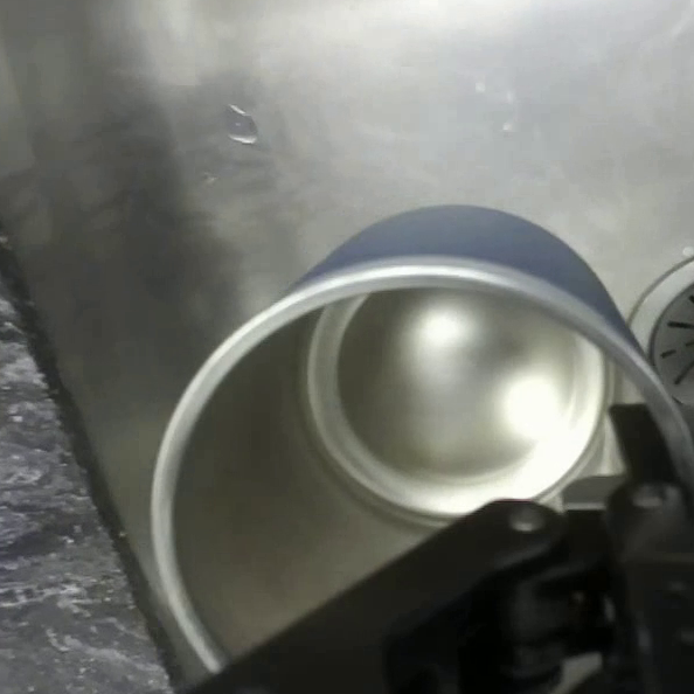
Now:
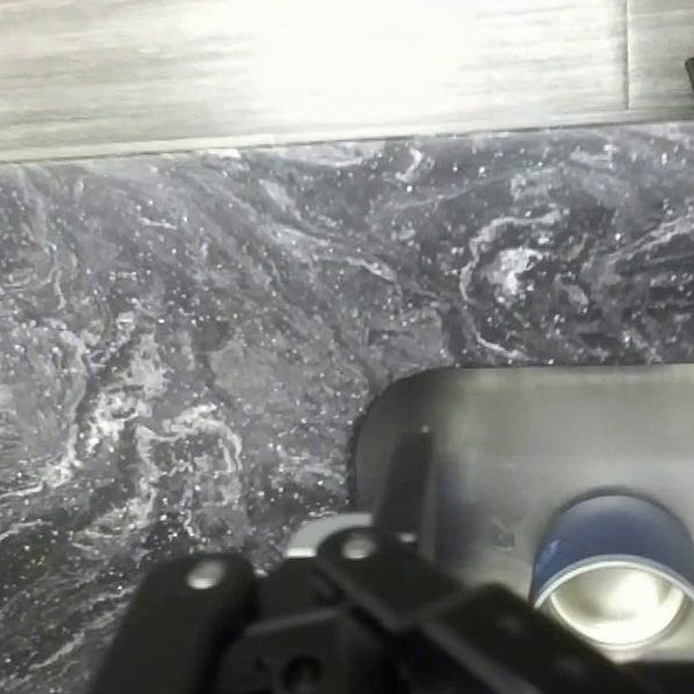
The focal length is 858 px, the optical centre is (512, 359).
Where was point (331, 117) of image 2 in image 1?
out of view
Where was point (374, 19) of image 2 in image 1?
out of view
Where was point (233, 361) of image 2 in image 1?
out of view
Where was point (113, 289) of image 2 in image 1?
out of view
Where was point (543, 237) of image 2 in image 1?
out of view
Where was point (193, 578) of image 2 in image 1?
on the gripper
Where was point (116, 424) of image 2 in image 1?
out of view
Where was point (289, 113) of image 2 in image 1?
out of view
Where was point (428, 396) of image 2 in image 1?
out of view
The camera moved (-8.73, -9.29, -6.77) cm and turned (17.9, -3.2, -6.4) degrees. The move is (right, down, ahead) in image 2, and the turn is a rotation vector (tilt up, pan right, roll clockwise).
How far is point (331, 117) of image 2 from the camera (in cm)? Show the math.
Same point in image 1: out of view, so can't triangulate
Depth: about 108.1 cm
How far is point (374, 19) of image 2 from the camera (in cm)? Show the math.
Same point in image 1: out of view, so can't triangulate
Depth: about 105.3 cm
